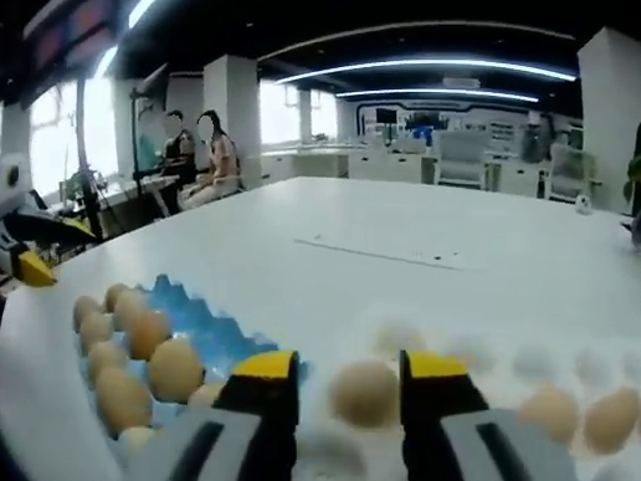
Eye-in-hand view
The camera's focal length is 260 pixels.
Depth of the spot at (x=550, y=325) from the viewer? I need it in m.
0.177 m
Depth of the spot at (x=456, y=22) from the viewer? I need it in m.
2.170 m
Depth of the spot at (x=211, y=67) from the viewer? I need it in m.
3.475 m
Depth of the spot at (x=229, y=229) from the viewer? I need it in m.
0.526 m
